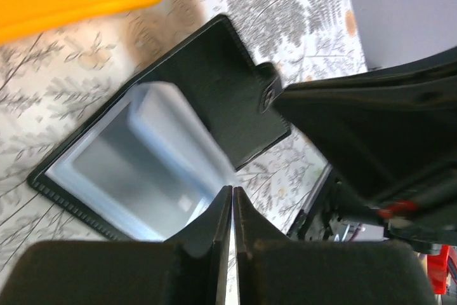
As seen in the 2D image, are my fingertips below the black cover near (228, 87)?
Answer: Yes.
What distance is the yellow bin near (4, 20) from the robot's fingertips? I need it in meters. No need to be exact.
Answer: It's 0.12 meters.
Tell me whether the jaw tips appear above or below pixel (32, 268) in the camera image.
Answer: The jaw tips appear above pixel (32, 268) in the camera image.
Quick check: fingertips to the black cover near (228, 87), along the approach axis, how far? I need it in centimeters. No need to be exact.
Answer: It's 8 centimeters.
